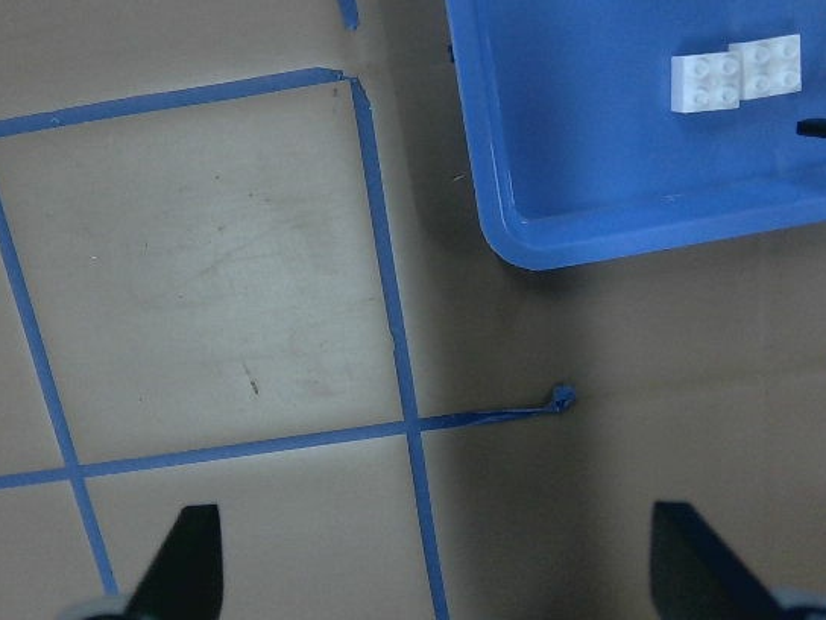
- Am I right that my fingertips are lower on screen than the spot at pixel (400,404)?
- Yes.
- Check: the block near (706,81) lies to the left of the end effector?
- No.
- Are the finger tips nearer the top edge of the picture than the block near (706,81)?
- No.
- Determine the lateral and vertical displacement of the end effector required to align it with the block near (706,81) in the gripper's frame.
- You'd move 17.0 centimeters right and 13.0 centimeters up.
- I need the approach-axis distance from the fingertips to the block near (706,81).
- The block near (706,81): 26.0 centimeters.
